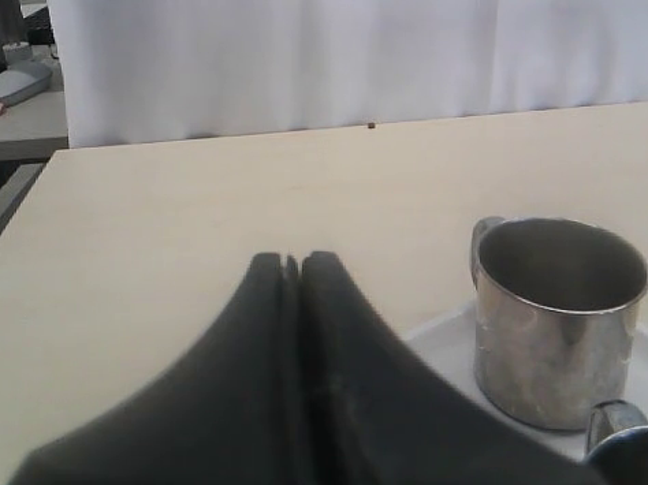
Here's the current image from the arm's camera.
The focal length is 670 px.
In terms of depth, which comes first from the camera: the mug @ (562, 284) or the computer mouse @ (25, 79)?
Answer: mug
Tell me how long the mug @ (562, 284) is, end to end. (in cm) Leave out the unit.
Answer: 10.9
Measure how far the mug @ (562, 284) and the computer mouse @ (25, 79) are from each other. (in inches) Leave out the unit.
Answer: 32.1
